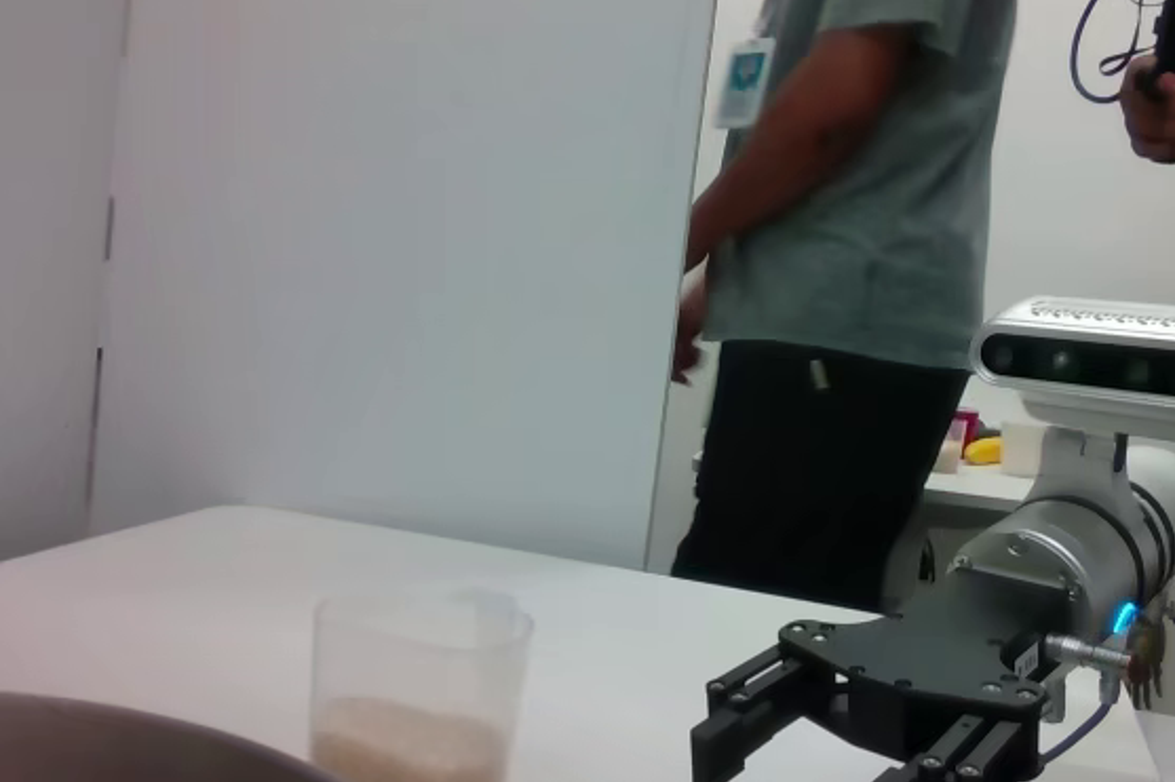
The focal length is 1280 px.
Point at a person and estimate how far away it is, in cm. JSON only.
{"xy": [855, 228], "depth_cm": 100.5}
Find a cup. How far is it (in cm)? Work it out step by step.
Position in the image: (416, 734)
Endpoints: (309, 709), (511, 743)
Size in pixels = √((511 − 309)² + (743 − 709)²) = 205 px
Real size ≈ 6.0 cm
Distance from the camera = focal length × real size ÷ size in pixels = 1280 × 6.0 ÷ 205 = 37.5 cm
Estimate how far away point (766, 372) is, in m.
1.033
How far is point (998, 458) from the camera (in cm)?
200.8
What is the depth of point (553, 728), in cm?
53.0
